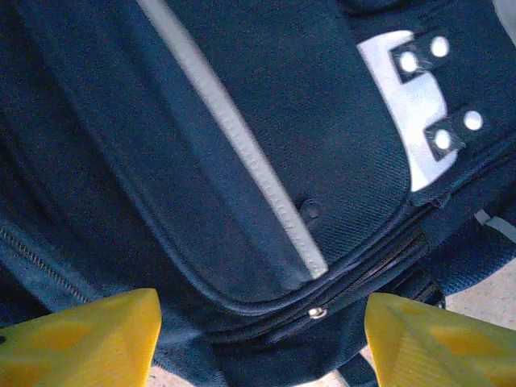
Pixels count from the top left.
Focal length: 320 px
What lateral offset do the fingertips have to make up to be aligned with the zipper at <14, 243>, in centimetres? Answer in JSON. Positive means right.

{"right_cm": -8.8}

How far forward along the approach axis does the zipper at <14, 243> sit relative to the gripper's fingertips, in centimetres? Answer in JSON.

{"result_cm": 2.1}

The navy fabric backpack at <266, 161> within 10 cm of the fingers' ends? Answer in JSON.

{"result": true}

